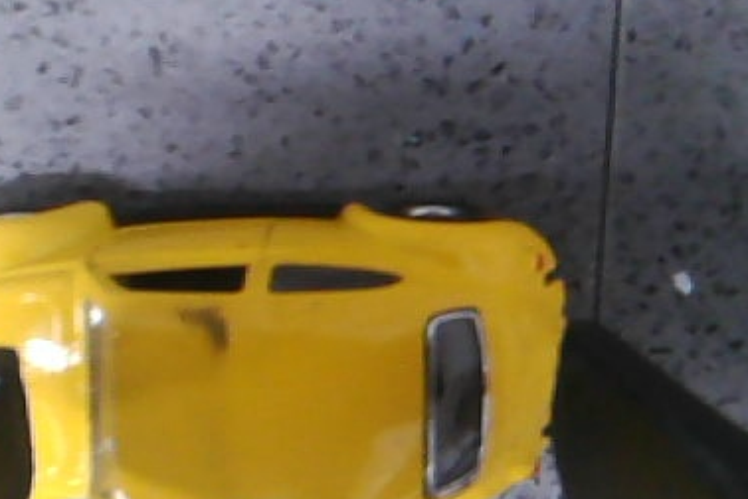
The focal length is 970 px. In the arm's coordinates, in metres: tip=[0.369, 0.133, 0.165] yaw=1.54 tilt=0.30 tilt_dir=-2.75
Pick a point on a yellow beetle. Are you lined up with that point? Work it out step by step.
Yellow beetle: at (278, 379)
Where the gripper would land: (320, 372)
Offset right in the picture ≈ -0.006 m
Offset up in the picture ≈ -0.001 m
Picture right, in the arm's axes = (cos(yaw), sin(yaw)) = (cos(1.54), sin(1.54)) = (0.031, 1.000)
Picture up, in the arm's axes = (-sin(yaw), cos(yaw)) = (-1.000, 0.031)
Move = offset right × picture right + offset up × picture up = -0.006 × (0.031, 1.000) + (-0.001) × (-1.000, 0.031) = (0.001, -0.006) m
New position = tip + move = (0.369, 0.133) + (0.001, -0.006) = (0.370, 0.127) m
Distance to move = √(0.001² + (-0.006)²) = 0.006 m
Lined up (within 0.02 m)? 0.006 < 0.02, so yes
